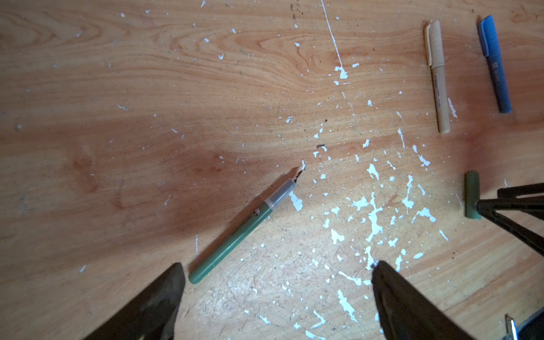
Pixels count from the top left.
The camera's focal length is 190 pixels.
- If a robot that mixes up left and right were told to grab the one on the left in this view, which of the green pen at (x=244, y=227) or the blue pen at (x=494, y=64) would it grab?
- the blue pen
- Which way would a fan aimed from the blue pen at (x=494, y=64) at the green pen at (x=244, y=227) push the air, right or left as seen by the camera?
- left
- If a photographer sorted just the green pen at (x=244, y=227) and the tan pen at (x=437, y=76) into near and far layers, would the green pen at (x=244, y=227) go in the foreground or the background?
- the foreground
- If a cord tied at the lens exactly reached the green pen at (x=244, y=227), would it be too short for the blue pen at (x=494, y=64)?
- yes
